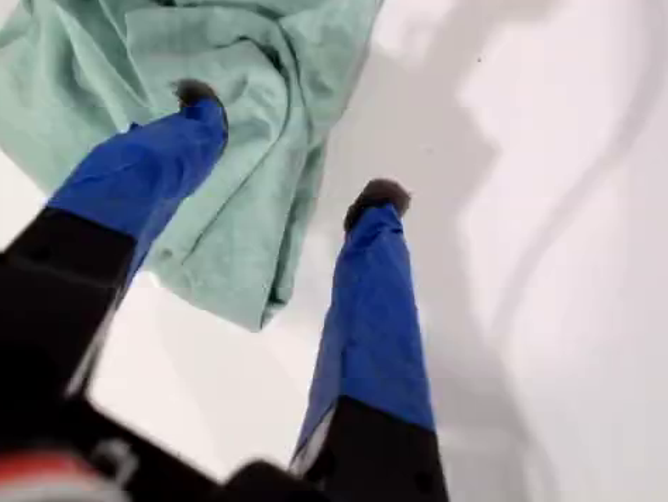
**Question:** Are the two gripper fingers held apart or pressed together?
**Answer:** The two gripper fingers are held apart.

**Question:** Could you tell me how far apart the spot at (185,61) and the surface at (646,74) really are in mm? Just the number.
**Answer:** 175

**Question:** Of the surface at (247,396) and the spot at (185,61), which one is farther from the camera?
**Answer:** surface at (247,396)

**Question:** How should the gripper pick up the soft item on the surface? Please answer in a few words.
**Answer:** Pinch a raised fold and lift.

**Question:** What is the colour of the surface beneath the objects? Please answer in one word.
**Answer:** White

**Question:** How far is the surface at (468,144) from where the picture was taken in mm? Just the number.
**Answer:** 277

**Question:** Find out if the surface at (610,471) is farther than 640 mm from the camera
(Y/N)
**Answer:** N.

